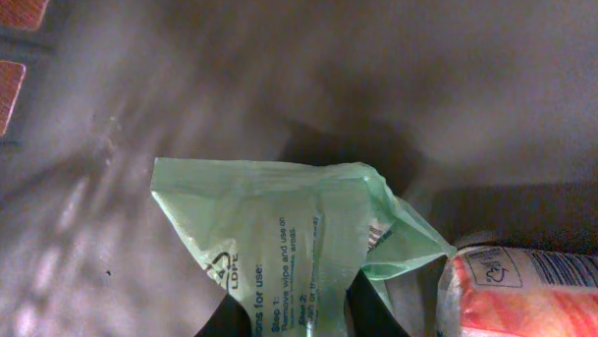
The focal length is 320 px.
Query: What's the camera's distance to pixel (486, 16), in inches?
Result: Somewhere near 4.4 inches.
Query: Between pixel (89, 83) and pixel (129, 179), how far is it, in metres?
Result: Close to 0.049 metres.
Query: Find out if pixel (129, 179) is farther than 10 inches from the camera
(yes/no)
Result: no
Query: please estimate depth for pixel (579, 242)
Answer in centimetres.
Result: Its depth is about 11.7 centimetres.
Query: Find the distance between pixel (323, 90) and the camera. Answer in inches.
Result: Depth: 5.1 inches.
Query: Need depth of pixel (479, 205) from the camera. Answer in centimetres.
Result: Roughly 12.2 centimetres.
